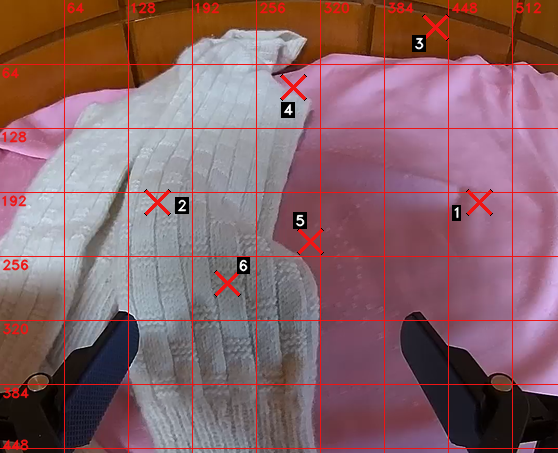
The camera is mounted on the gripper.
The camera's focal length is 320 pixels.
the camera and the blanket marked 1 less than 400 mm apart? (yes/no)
Yes.

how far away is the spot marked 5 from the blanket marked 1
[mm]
About 170 mm.

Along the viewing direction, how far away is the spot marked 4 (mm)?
About 371 mm.

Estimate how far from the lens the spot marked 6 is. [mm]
About 168 mm.

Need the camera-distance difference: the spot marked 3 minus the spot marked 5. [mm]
About 189 mm.

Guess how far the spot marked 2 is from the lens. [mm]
About 201 mm.

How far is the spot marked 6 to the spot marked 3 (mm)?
About 543 mm.

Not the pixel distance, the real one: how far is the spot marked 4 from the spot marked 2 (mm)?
About 251 mm.

